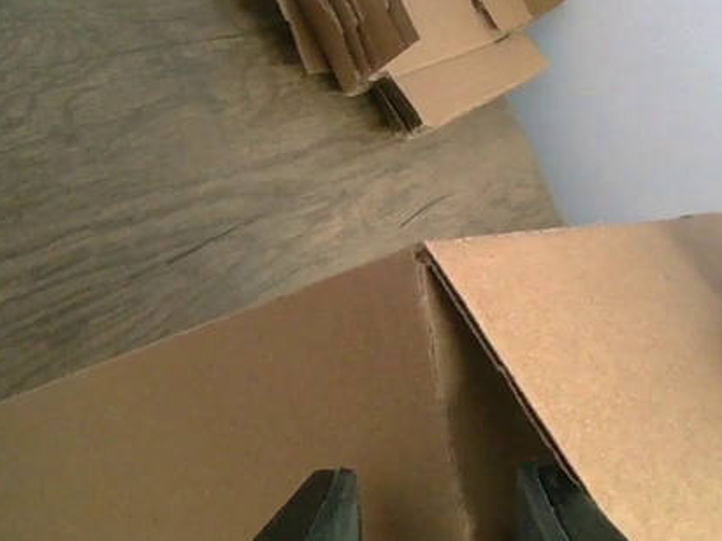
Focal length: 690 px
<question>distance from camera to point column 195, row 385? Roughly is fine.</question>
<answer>around 13 cm</answer>
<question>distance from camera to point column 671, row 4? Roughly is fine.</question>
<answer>around 60 cm</answer>
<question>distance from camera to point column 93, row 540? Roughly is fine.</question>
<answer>around 16 cm</answer>
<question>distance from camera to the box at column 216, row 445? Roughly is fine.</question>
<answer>around 12 cm</answer>
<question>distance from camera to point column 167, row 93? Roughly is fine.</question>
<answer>around 40 cm</answer>
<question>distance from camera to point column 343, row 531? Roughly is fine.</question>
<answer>around 9 cm</answer>
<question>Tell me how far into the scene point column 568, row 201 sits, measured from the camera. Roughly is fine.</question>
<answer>around 74 cm</answer>
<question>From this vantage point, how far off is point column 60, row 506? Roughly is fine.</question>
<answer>around 17 cm</answer>
